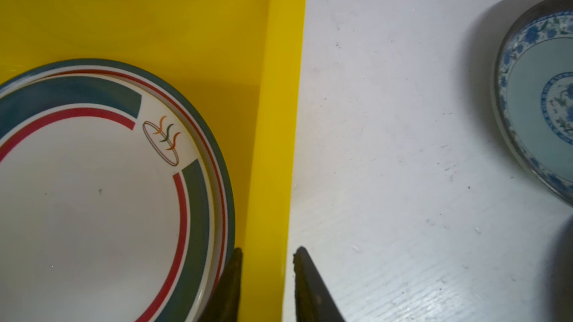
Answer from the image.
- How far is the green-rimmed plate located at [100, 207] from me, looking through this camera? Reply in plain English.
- Along the camera's viewing axis, the green-rimmed plate located at [100, 207] is 0.14 meters out.
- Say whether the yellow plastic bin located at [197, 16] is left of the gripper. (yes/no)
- yes
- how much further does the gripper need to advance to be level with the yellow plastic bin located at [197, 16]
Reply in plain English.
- The fingertips would draw level with the yellow plastic bin located at [197, 16] after a forward move of 0.07 meters.
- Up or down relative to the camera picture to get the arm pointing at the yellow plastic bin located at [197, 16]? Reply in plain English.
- In this camera frame, the fingers aim at the yellow plastic bin located at [197, 16] once they move up.
